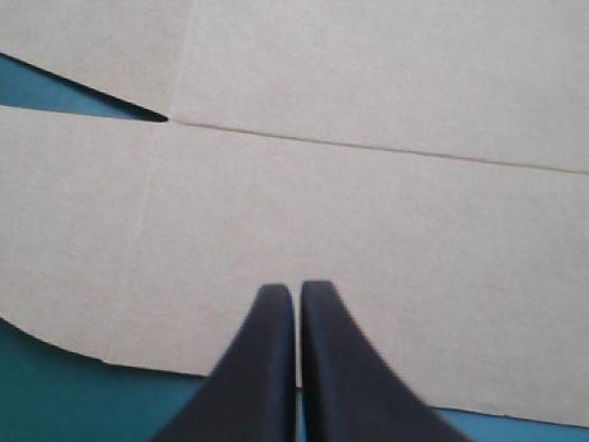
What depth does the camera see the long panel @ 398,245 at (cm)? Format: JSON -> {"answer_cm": 24.9}
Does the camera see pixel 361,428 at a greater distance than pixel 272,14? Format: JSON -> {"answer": false}
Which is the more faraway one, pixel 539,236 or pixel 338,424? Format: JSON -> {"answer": "pixel 539,236"}
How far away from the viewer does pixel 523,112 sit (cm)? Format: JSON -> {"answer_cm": 27.3}
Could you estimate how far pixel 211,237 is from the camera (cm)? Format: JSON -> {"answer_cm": 24.7}
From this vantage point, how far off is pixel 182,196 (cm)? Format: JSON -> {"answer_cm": 25.2}
